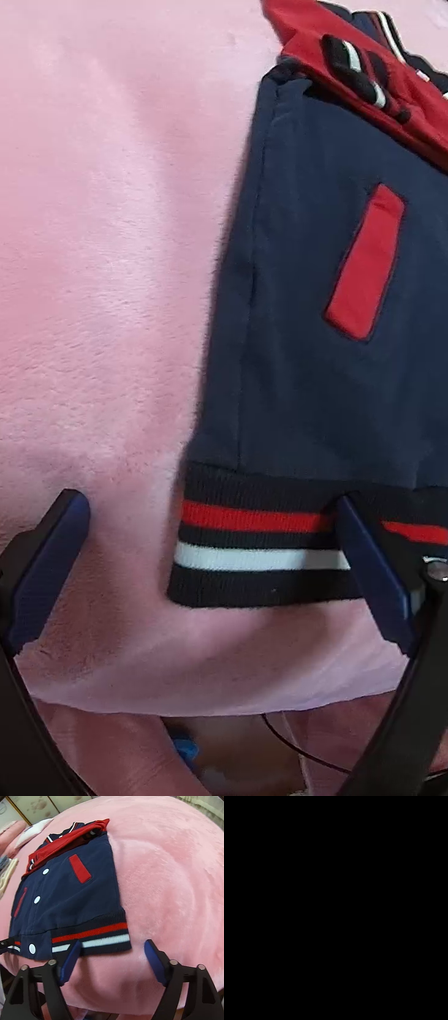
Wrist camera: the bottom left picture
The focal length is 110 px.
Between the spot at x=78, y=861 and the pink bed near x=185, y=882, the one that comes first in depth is the pink bed near x=185, y=882.
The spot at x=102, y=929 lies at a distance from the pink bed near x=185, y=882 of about 141 millimetres.
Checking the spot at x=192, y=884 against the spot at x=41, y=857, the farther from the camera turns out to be the spot at x=41, y=857.
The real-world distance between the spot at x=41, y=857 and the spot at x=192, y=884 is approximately 393 millimetres.
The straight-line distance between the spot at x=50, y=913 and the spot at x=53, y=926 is 23 millimetres.
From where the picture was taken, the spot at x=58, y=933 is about 144 millimetres away.
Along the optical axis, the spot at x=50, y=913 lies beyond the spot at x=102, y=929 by 26 millimetres.
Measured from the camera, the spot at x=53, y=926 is 150 millimetres away.
